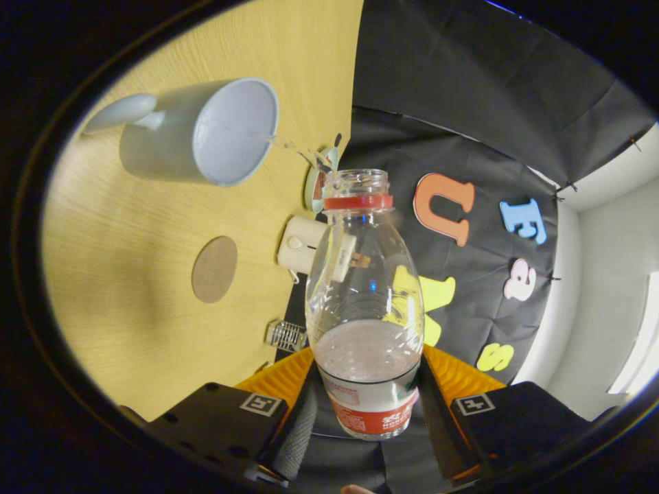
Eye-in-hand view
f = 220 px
Let me know the depth of the spot at 216,337. Report lengths in cm. Number only. 32.2
I want to know how far the spot at 347,182 is from the camera. Report lengths in cm. Number only. 9.5
What distance separates the spot at 544,274 from the camera (cm)? Number only. 86.8
